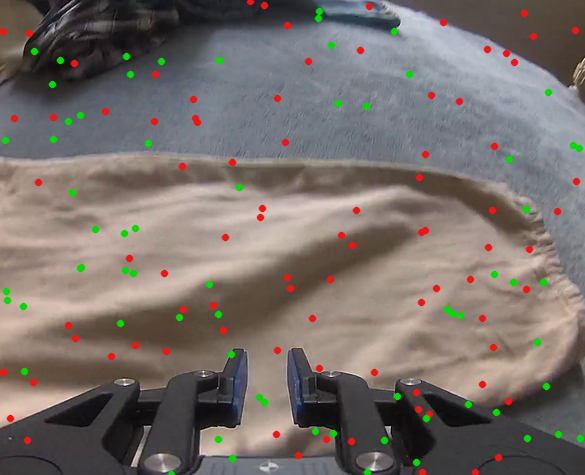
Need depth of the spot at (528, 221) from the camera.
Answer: 260 mm.
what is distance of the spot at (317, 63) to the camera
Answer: 398 mm.
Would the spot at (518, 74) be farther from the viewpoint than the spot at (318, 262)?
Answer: Yes.
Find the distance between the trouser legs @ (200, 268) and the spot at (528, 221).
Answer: 261 mm.
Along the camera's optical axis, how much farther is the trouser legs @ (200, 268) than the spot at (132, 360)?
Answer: 31 mm.
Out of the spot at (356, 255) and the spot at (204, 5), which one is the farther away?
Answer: The spot at (204, 5).
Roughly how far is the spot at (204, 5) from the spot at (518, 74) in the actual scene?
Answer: 556 mm.
